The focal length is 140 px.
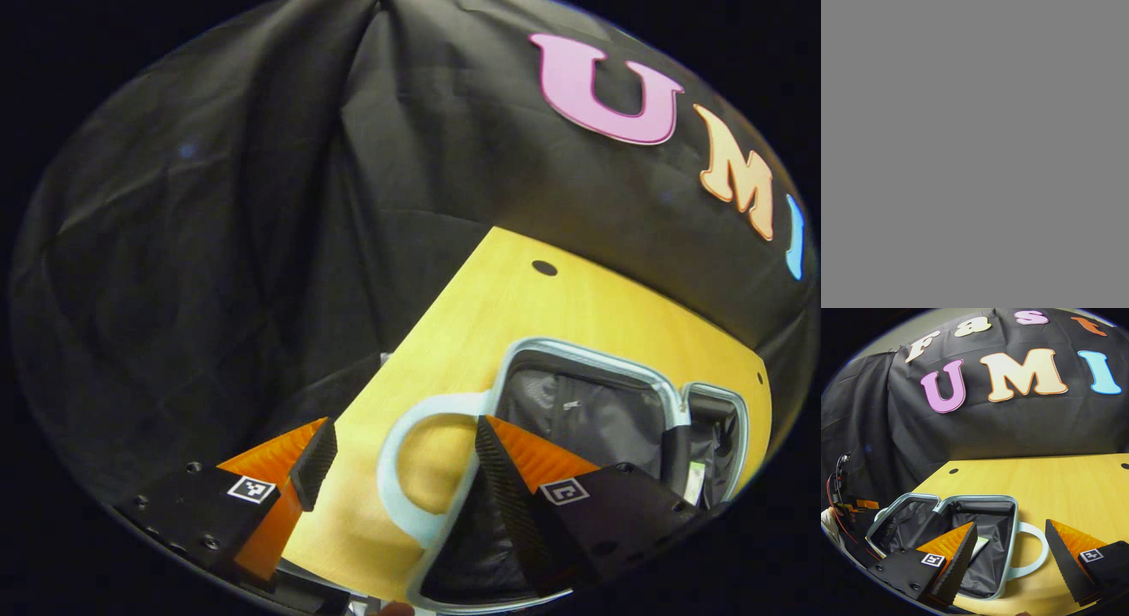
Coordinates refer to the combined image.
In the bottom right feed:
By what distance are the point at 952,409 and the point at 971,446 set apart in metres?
0.244

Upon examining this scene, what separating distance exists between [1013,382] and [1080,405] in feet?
1.080

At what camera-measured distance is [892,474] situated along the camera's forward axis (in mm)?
837

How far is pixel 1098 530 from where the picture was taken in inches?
7.57

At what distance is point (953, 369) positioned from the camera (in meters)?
0.541

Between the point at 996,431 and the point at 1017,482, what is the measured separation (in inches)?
11.75

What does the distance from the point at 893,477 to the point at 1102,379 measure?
139.2cm

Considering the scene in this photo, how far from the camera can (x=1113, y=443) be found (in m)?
0.428

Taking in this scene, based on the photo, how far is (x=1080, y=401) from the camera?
0.425 metres

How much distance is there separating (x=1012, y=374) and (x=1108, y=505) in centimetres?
69.8

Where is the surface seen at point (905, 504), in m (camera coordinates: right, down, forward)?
(-0.284, 0.178, 0.462)

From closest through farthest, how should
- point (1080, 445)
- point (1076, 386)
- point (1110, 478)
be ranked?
1. point (1110, 478)
2. point (1076, 386)
3. point (1080, 445)

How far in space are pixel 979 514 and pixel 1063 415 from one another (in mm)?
580

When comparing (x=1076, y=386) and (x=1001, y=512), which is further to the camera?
(x=1076, y=386)

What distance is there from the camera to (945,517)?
0.374 metres

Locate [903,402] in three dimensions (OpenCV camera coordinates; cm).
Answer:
(-50.3, -42.8, 73.2)

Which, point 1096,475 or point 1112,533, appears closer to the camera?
point 1112,533

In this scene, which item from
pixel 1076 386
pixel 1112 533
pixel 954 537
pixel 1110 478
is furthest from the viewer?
pixel 1076 386

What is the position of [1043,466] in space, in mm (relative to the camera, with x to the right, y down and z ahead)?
(305, 20, 552)

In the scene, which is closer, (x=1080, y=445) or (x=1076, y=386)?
(x=1076, y=386)

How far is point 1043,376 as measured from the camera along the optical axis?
445mm

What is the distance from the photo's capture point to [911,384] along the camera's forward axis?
662mm

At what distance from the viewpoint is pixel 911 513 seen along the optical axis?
0.426m
